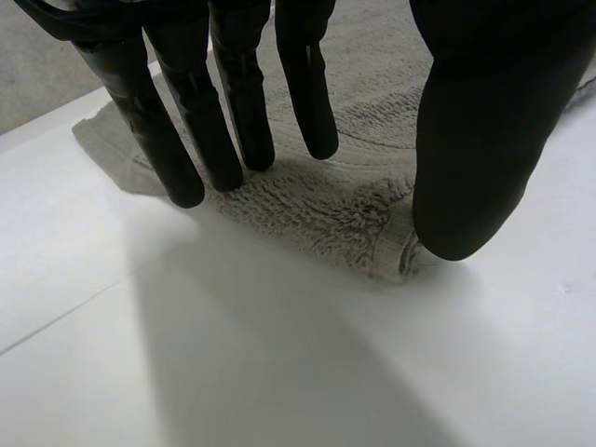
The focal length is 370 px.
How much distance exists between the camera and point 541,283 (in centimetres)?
11.5

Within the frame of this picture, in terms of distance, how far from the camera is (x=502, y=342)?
0.106 meters

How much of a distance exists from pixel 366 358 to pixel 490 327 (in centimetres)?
3.9

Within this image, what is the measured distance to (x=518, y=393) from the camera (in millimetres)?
97

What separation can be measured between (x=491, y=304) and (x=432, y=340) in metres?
0.022

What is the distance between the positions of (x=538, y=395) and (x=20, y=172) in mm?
411

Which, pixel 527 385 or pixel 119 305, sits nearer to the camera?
pixel 527 385

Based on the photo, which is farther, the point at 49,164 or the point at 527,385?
the point at 49,164

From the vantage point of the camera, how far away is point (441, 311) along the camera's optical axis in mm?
118

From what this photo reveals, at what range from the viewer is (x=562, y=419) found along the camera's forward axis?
90 mm

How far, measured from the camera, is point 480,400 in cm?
9.8

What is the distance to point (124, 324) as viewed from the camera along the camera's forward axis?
153mm

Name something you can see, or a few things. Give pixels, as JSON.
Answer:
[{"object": "towel", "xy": [326, 209]}]

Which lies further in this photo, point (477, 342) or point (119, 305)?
point (119, 305)

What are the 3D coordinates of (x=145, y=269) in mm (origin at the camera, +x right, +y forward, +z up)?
(-73, 173, -20)

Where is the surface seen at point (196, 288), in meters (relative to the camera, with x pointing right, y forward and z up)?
(-0.044, 0.156, -0.026)

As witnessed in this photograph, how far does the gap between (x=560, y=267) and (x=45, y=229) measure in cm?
27.1

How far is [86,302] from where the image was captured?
0.169 m
